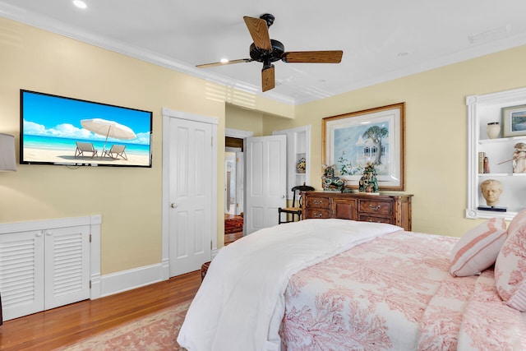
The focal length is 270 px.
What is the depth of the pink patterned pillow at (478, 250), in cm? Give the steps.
Edges: (449, 270), (507, 230)
Real size ≈ 34.5 cm
Apparent size = sqrt((507 - 449)^2 + (270 - 230)^2) = 70 px
Depth = focal length * real size / apparent size = 270 * 34.5 / 70 = 133.1 cm
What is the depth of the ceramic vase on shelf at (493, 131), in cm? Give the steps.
Edges: (493, 121), (493, 138)
Real size ≈ 18.4 cm
Apparent size = 138 - 121 = 17 px
Depth = focal length * real size / apparent size = 270 * 18.4 / 17 = 292.2 cm
